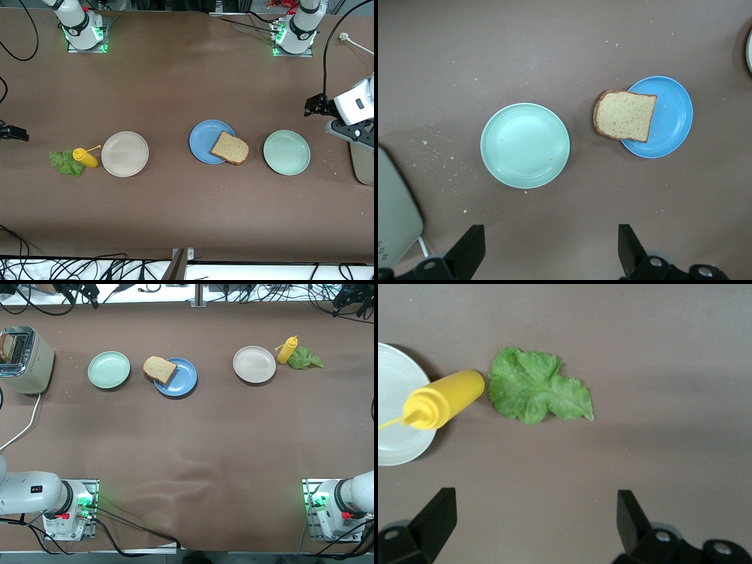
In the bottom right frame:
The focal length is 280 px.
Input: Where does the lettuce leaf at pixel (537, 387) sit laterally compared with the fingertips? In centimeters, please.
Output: left: 1.5
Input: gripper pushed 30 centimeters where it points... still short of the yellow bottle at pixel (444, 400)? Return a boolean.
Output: false
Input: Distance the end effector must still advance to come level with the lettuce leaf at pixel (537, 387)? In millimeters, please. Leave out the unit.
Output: 255
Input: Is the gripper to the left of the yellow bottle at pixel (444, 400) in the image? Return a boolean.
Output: false
